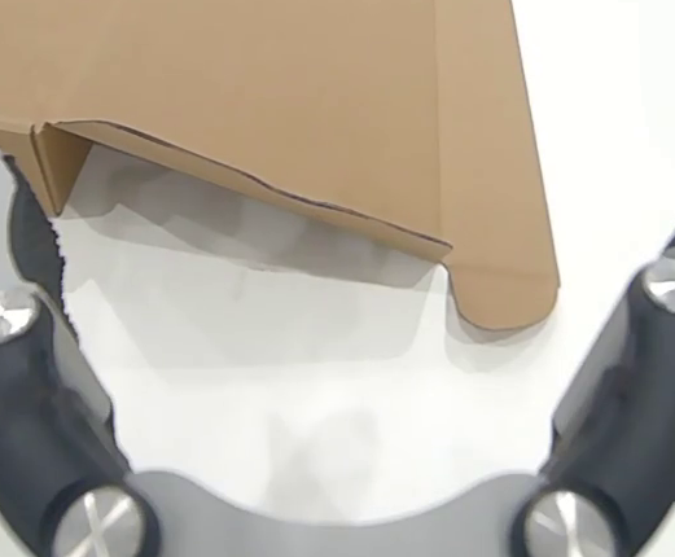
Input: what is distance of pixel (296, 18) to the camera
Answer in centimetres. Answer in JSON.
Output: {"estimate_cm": 35.6}
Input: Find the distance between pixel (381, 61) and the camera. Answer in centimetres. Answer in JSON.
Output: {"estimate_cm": 37.1}
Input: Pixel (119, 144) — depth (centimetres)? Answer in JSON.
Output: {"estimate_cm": 26.7}
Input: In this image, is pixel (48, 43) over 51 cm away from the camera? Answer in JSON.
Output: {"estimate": false}
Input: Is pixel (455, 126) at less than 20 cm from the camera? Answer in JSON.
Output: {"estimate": false}
